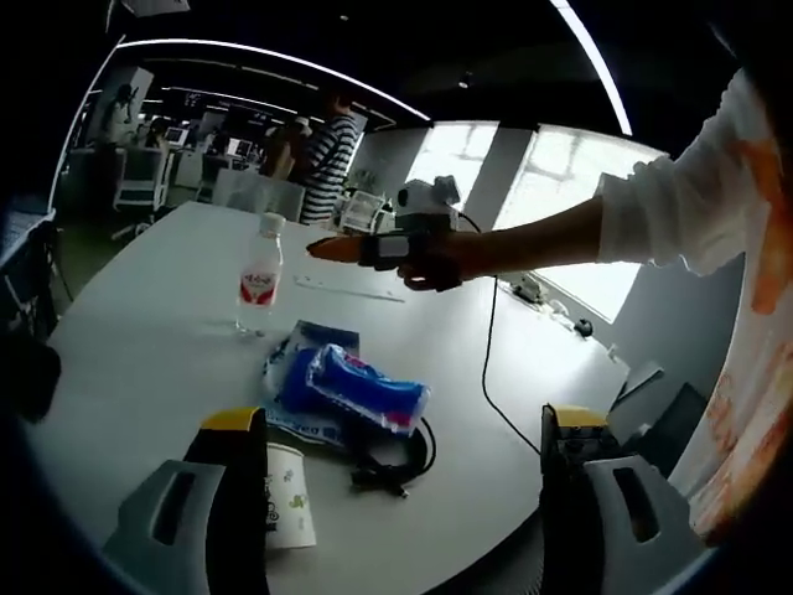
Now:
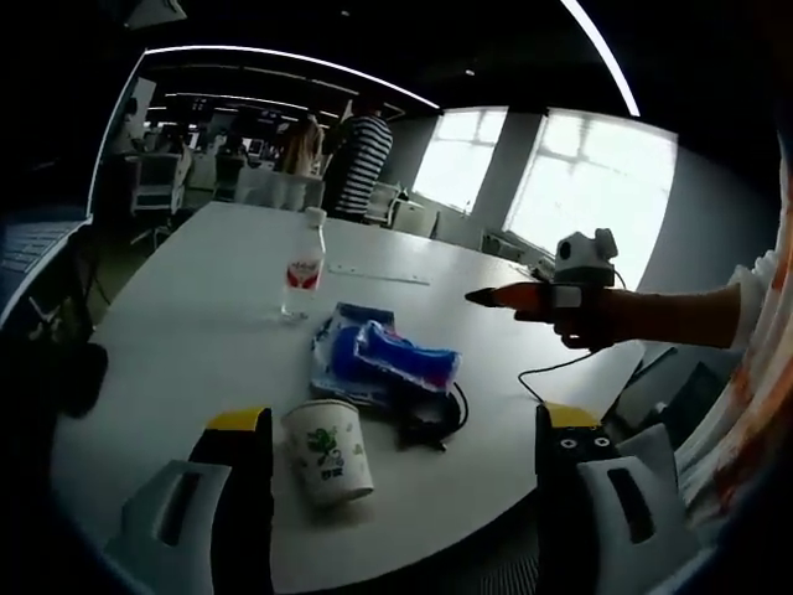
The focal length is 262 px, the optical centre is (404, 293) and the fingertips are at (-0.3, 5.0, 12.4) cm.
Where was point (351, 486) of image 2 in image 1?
[285, 544]
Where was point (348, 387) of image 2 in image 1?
[298, 421]
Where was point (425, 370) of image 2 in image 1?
[387, 405]
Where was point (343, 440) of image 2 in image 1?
[279, 491]
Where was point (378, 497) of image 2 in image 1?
[324, 549]
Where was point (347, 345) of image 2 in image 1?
[300, 372]
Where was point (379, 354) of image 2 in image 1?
[336, 384]
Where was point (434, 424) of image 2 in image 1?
[394, 467]
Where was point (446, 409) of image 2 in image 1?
[410, 449]
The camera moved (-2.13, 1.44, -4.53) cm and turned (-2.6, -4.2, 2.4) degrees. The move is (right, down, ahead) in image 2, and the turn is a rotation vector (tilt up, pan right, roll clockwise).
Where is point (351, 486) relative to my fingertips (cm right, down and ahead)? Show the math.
In image 1: (285, 544)
Lens distortion: too large to triangulate
Depth ~ 15.0 cm
Right of the camera ~ -3.9 cm
Down from the camera ~ 14.0 cm
Offset = (right, down, depth) - fingertips = (-3.9, 14.0, 15.0) - (-0.3, 5.0, 12.4) = (-3.6, 9.0, 2.6) cm
Is that point where the fingertips would close? no
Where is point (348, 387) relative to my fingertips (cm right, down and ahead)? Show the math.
In image 1: (298, 421)
Lens distortion: too large to triangulate
Depth ~ 28.9 cm
Right of the camera ~ -6.5 cm
Down from the camera ~ 11.0 cm
Offset = (right, down, depth) - fingertips = (-6.5, 11.0, 28.9) - (-0.3, 5.0, 12.4) = (-6.2, 6.0, 16.5) cm
Is that point where the fingertips would close? no
